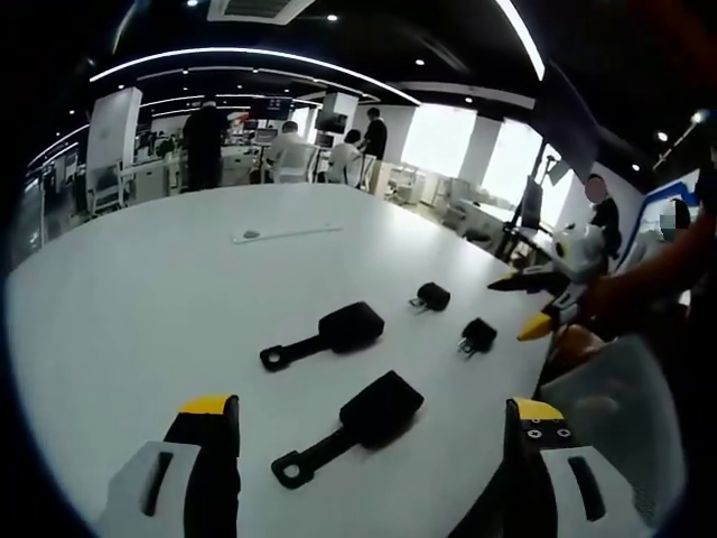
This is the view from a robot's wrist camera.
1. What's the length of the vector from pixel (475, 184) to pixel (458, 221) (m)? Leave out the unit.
2.54
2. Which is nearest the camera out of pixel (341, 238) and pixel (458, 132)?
pixel (341, 238)
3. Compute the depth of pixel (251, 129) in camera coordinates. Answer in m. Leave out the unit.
3.03
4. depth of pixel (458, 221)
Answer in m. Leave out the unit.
2.21
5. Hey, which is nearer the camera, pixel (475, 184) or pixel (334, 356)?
pixel (334, 356)
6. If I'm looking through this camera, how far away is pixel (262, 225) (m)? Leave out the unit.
0.54
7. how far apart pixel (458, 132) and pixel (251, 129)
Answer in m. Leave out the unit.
4.00
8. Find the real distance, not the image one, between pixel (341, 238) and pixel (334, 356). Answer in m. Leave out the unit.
0.36
